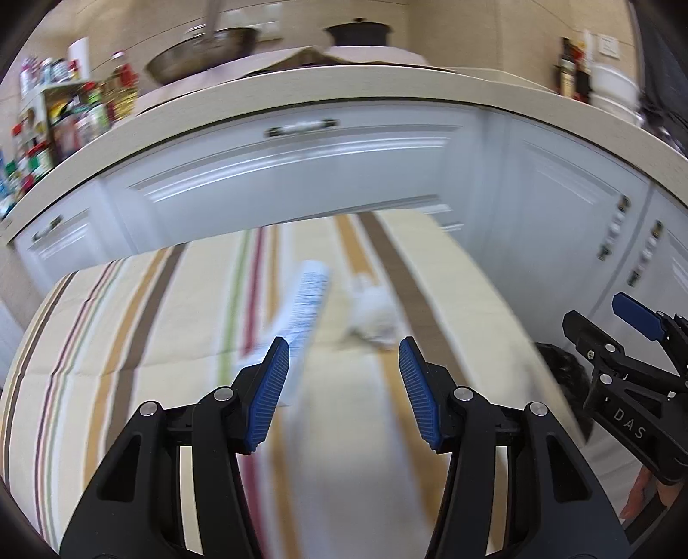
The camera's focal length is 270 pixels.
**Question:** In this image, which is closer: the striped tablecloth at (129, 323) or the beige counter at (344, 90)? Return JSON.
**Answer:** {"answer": "striped tablecloth"}

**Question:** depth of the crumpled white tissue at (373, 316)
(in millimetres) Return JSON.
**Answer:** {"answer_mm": 181}

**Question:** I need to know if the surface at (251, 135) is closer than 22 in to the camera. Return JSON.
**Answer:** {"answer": true}

